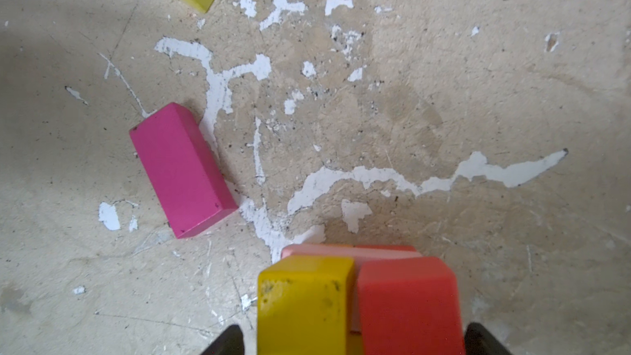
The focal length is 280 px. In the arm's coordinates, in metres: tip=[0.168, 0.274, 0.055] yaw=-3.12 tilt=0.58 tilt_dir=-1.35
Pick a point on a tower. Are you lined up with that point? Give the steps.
Tower: at (406, 322)
Spot straight below the gripper: (349, 342)
Error right in the image ≈ 0.018 m
Error up in the image ≈ 0.012 m
Image right, in the arm's axes = (cos(yaw), sin(yaw)) = (cos(-3.12), sin(-3.12)) = (-1.000, -0.022)
Image up, in the arm's axes = (-sin(yaw), cos(yaw)) = (0.022, -1.000)
Move = error right × image right + error up × image up = 0.018 × (-1.000, -0.022) + 0.012 × (0.022, -1.000) = (-0.018, -0.012) m
Target = tip + move = (0.168, 0.274) + (-0.018, -0.012) = (0.150, 0.262) m
Length of the move = √((-0.018)² + (-0.012)²) = 0.022 m
Lined up (within 0.02 m)? 0.022 ≥ 0.02, so no
